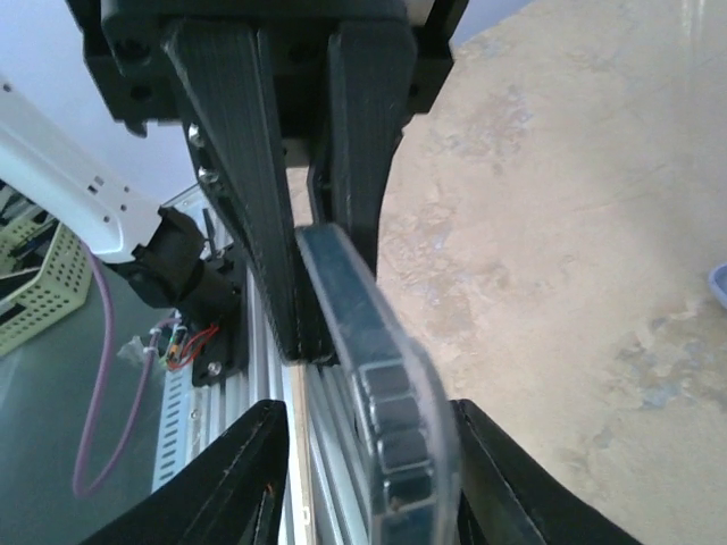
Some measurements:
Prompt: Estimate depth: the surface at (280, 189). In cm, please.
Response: 10.0 cm.

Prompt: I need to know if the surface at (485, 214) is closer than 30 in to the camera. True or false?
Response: True.

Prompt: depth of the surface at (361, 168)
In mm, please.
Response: 104 mm.

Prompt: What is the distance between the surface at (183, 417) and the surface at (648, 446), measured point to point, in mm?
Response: 421 mm.

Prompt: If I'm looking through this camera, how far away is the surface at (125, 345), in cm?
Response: 59.1 cm.

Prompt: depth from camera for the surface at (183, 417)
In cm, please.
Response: 47.1 cm.

